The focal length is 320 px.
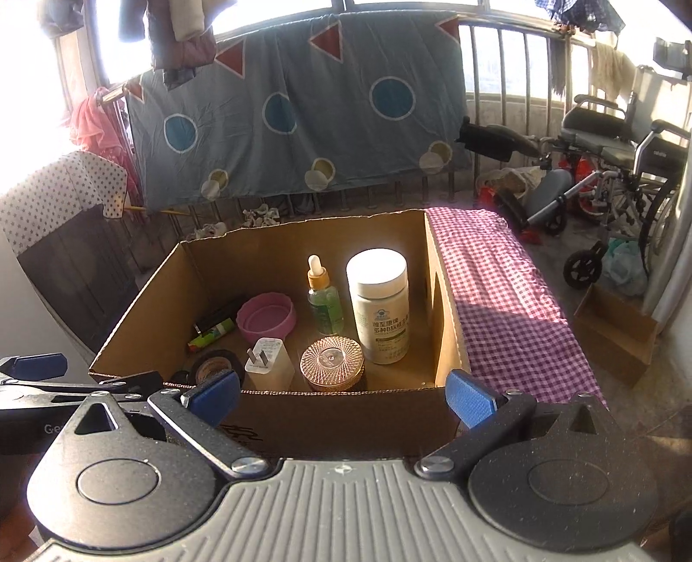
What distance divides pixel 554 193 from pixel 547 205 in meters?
0.05

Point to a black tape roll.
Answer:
[212,365]

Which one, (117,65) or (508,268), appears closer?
(508,268)

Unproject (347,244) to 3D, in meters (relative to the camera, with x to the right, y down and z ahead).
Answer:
(0.005, -0.055, 0.347)

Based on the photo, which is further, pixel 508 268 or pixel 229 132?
pixel 229 132

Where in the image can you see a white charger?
(268, 361)

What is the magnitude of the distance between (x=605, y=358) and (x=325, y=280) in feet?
2.95

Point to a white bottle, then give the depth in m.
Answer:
(381,307), 0.261 m

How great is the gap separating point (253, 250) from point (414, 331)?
0.662ft

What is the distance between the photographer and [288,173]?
1.47m

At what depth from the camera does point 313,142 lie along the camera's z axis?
1.38 meters

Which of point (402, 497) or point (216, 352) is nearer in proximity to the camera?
point (402, 497)

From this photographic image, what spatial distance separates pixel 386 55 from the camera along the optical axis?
3.635ft

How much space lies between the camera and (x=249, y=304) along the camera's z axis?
15.04 inches

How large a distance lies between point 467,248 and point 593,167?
1168mm

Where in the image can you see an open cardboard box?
(446, 333)

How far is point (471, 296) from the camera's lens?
0.36 metres

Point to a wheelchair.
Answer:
[606, 147]

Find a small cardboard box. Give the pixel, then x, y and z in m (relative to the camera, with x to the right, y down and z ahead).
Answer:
[614, 333], at (0.859, 0.122, 0.751)

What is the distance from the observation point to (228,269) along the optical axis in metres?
0.38

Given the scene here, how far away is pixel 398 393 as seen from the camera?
16.6 centimetres

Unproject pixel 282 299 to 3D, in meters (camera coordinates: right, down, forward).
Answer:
(-0.072, 0.006, 0.381)

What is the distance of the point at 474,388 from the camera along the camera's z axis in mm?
98
